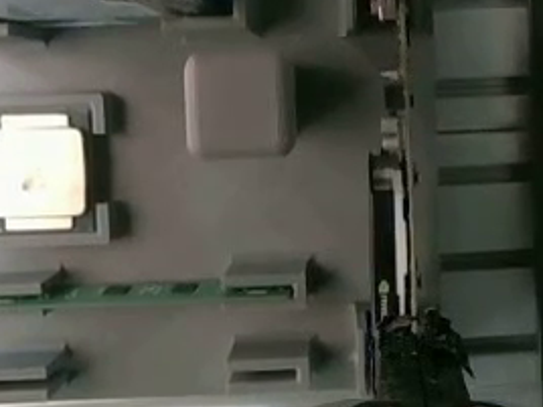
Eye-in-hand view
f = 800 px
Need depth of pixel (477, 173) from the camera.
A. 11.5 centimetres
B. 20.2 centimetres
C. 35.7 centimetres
C
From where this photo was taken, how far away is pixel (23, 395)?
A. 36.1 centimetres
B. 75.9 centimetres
A
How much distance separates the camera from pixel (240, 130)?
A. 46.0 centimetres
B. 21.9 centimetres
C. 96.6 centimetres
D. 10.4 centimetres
B
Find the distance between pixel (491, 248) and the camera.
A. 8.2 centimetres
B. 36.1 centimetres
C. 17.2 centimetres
B
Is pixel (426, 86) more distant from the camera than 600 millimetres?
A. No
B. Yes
A
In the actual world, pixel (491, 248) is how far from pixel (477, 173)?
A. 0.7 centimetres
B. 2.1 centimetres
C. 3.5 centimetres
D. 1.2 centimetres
C
